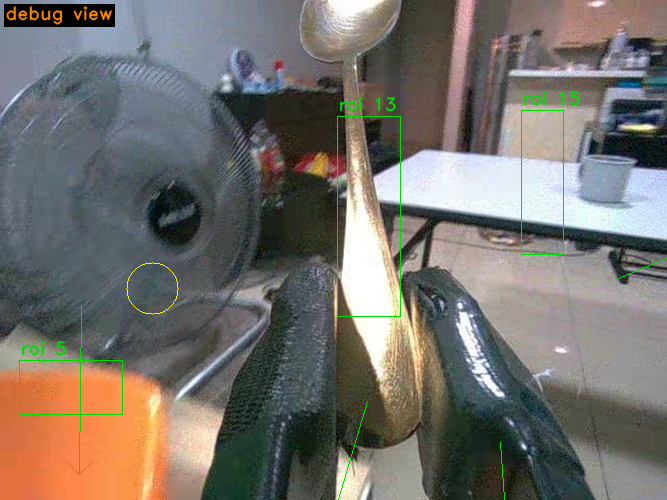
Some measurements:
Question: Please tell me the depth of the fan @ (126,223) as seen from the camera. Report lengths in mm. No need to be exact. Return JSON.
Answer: {"result_mm": 590}

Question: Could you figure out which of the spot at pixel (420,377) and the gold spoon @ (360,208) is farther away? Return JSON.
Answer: {"result": "gold spoon @ (360,208)"}

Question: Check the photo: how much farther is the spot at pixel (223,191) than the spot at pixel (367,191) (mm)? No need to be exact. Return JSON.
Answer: {"result_mm": 613}

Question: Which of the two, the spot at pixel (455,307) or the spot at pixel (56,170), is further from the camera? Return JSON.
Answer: {"result": "spot at pixel (56,170)"}

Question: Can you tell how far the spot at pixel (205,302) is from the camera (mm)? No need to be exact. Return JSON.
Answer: {"result_mm": 776}

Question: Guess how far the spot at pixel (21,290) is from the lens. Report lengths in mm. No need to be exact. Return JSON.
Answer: {"result_mm": 532}

